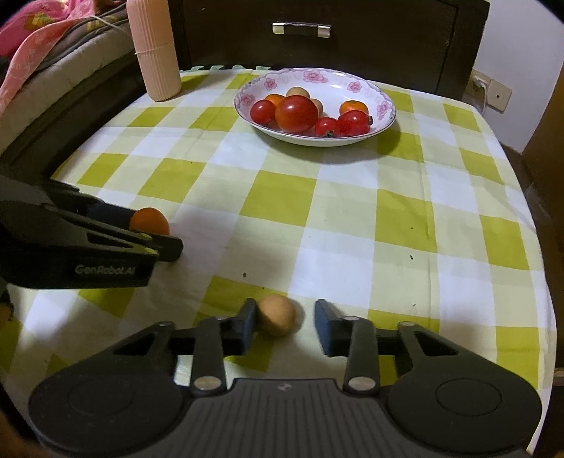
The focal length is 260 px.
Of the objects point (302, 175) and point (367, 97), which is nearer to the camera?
point (302, 175)

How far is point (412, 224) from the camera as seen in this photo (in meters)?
0.20

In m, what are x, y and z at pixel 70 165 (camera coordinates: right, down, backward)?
(-0.289, -0.107, -0.255)

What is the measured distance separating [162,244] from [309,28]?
36.5 centimetres

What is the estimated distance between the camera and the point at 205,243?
0.647ft

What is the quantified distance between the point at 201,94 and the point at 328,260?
0.32 m

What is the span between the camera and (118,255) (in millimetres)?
99

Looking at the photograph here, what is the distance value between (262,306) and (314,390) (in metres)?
0.08

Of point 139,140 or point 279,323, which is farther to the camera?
point 139,140

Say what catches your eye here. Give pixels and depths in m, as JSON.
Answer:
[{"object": "brown fruit", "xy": [276, 314], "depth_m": 0.132}]

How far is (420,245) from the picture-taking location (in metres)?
0.19

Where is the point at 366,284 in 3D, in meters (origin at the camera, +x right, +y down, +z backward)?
(0.057, 0.028, -0.177)

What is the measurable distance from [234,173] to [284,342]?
160mm

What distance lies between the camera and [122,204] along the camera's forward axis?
8.61 inches

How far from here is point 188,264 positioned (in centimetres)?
18.7

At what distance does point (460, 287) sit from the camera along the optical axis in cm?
17.0

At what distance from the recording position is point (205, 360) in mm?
66

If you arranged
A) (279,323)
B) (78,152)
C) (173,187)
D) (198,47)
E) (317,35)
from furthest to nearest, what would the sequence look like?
(198,47), (317,35), (78,152), (173,187), (279,323)
